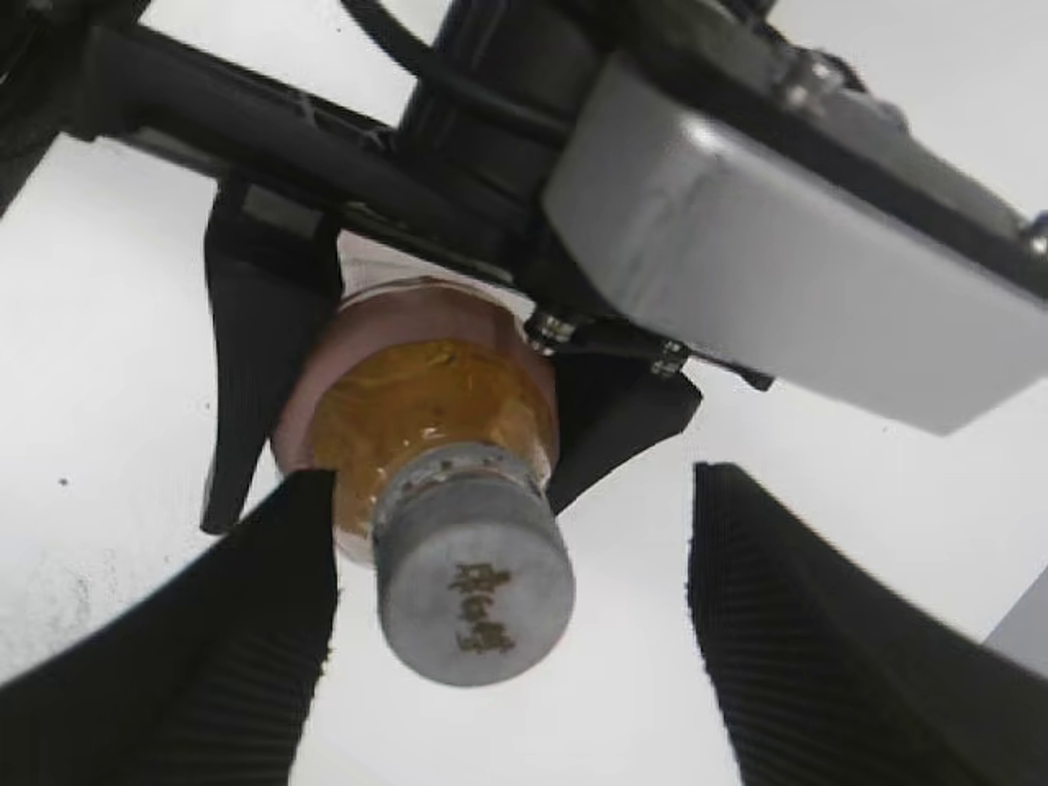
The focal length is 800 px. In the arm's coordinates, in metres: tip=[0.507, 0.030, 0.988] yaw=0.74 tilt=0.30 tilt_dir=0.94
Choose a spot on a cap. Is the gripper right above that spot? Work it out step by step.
Cap: pixel (477, 591)
Spot straight below the gripper: (520, 530)
Gap right in the picture ≈ -0.008 m
Gap up in the picture ≈ -0.005 m
Picture right, in the arm's axes = (cos(yaw), sin(yaw)) = (cos(0.74), sin(0.74)) = (0.738, 0.674)
Picture up, in the arm's axes = (-sin(yaw), cos(yaw)) = (-0.674, 0.738)
Move = gap right × picture right + gap up × picture up = -0.008 × (0.738, 0.674) + (-0.005) × (-0.674, 0.738) = (-0.003, -0.009) m
Target = tip + move = (0.507, 0.030) + (-0.003, -0.009) = (0.504, 0.021) m
Distance to move = √((-0.003)² + (-0.009)²) = 0.009 m
Lined up (within 0.02 m)? 0.009 < 0.02, so yes
